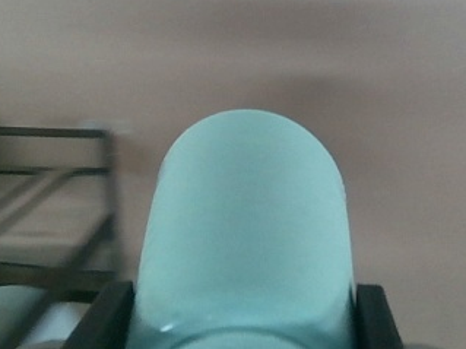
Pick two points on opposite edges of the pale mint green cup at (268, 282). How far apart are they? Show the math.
Real span ≈ 5.6 cm
Edge pixels: (138, 282), (351, 282)
Apparent span = 351 − 138 = 213 px
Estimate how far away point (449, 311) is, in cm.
40.8
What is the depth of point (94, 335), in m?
0.13
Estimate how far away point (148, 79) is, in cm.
37.4
